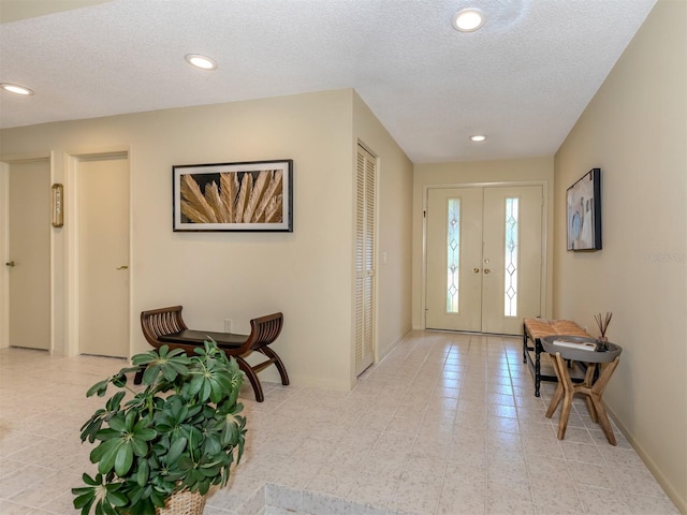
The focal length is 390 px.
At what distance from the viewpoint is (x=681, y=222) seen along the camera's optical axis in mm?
1703

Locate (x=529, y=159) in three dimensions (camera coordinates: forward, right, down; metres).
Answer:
(5.11, 2.43, -1.28)

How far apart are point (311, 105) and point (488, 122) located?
1785 millimetres

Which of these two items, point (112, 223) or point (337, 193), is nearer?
point (337, 193)

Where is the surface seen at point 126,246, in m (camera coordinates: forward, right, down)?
(3.90, -2.17, -0.11)

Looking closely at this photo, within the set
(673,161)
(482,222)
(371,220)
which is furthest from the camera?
(482,222)

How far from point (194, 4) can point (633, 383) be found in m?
3.17

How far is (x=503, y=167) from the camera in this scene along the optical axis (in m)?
5.21

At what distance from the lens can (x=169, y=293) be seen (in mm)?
3590

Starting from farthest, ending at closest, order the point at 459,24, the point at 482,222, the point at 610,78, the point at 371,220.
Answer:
the point at 482,222 > the point at 371,220 > the point at 610,78 > the point at 459,24

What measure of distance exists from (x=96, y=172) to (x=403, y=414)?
376cm

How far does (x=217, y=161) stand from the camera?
3414mm

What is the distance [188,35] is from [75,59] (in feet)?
3.12

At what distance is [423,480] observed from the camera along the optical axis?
1.85 m

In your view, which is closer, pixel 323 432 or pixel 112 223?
pixel 323 432

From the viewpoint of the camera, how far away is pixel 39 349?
4250 mm

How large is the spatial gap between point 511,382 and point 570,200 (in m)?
1.83

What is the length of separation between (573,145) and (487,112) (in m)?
1.04

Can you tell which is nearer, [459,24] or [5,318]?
[459,24]

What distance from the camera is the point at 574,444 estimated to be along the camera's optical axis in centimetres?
220

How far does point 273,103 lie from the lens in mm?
3238

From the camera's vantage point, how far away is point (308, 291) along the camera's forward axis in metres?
3.18

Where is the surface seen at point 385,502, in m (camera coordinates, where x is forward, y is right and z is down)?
(1.69, 0.18, 1.06)
